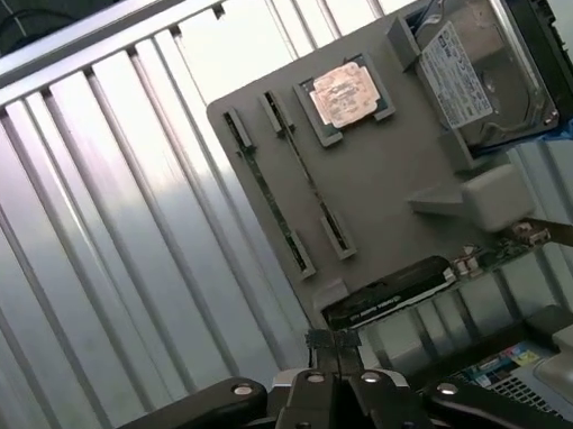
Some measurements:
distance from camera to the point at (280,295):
37 cm
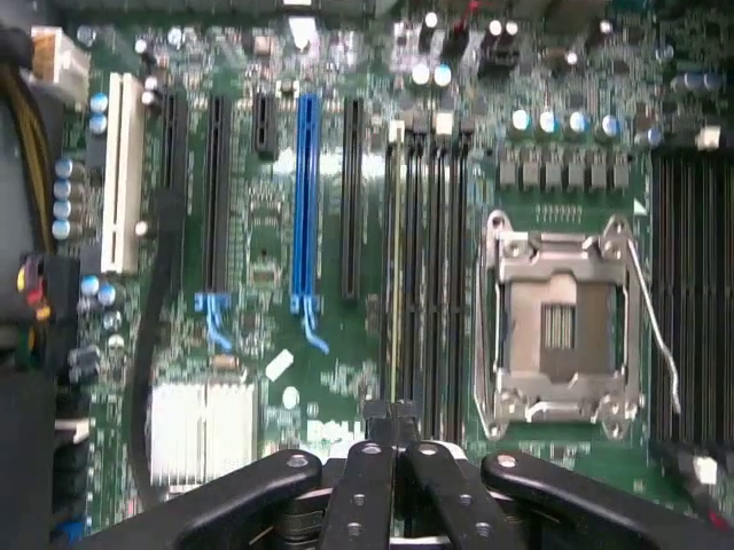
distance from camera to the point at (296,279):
20 cm
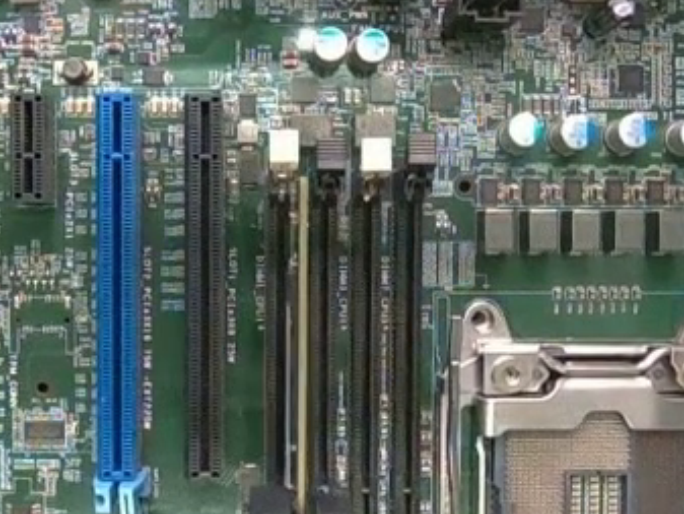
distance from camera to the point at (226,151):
19 cm
